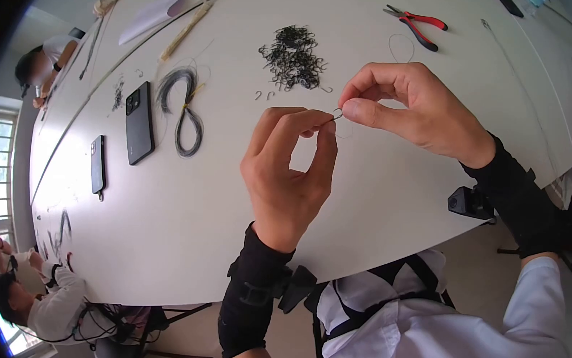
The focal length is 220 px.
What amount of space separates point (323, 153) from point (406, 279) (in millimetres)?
369

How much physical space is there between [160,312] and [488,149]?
1143mm

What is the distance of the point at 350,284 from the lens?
408mm

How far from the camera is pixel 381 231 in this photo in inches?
10.75

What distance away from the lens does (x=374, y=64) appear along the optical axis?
16.5cm

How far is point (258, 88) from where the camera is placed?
12.46 inches

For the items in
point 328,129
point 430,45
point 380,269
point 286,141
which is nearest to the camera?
point 286,141

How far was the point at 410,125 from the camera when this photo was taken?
14.7cm

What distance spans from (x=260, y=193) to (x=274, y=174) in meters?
0.022

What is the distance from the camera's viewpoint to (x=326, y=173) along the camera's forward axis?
190mm

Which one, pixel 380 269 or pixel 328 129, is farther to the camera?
pixel 380 269

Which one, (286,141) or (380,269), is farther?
(380,269)

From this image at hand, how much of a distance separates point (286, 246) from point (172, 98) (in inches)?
13.06

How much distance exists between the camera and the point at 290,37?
0.309 meters

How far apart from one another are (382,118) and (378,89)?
0.048 metres

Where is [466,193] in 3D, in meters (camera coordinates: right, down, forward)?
(0.205, 0.013, 0.190)

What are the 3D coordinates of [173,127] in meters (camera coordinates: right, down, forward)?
(-0.199, -0.092, 0.347)

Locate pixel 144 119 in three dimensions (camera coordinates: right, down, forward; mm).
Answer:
(-277, -118, 354)

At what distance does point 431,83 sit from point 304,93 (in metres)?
0.193

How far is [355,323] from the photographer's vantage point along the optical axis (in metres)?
0.350

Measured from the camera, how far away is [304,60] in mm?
302

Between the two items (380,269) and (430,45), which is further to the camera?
(380,269)

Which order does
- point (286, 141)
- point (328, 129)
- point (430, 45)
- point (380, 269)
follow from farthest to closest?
point (380, 269) → point (430, 45) → point (328, 129) → point (286, 141)
